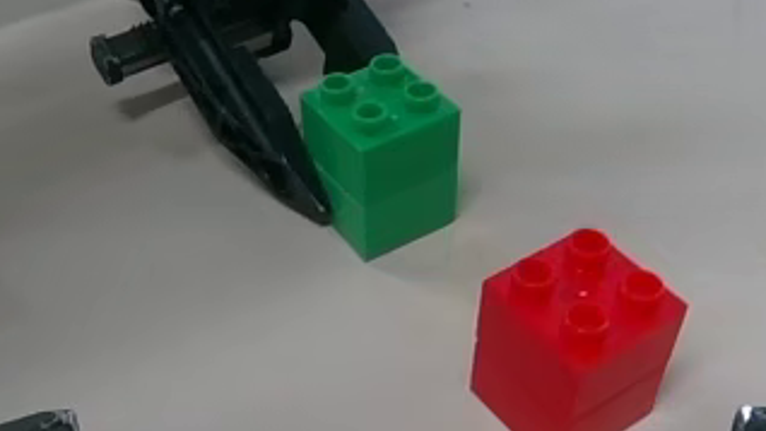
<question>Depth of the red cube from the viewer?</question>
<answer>19 cm</answer>
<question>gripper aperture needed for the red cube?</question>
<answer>5 cm</answer>
